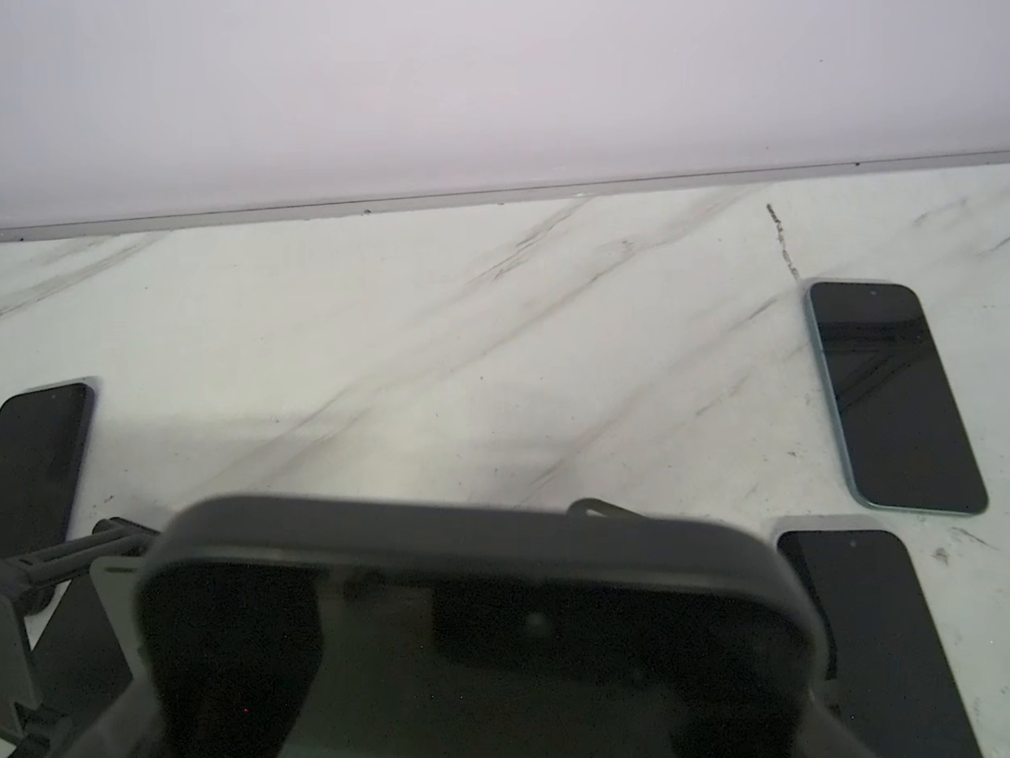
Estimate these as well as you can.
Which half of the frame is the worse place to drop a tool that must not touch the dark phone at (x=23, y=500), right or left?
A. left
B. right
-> A. left
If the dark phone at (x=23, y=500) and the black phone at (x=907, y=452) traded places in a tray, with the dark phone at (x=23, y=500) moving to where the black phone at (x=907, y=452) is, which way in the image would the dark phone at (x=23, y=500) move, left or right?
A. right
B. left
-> A. right
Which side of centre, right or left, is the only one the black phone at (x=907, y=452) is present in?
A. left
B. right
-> B. right
